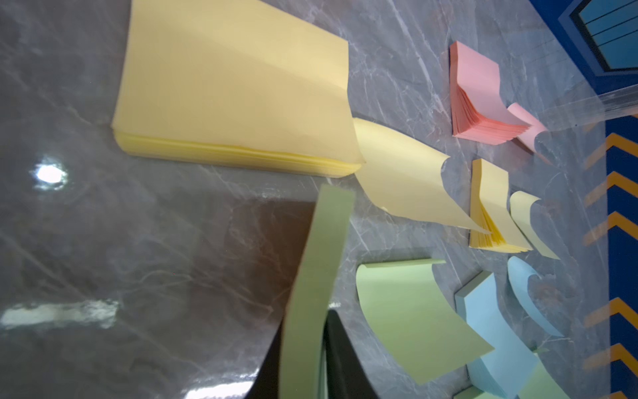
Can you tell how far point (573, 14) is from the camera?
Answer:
It's roughly 35.0 cm from the lens.
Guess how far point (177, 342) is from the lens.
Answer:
It's about 9.5 cm away.
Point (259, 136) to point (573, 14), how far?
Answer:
Somewhere around 55.9 cm.
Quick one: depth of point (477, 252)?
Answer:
I'd estimate 20.9 cm.
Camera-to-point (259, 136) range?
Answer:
Approximately 9.5 cm.
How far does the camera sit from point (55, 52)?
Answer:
8.1 cm from the camera.
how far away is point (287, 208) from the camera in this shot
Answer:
Its depth is about 12.1 cm.
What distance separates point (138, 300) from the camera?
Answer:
8.9 cm from the camera.
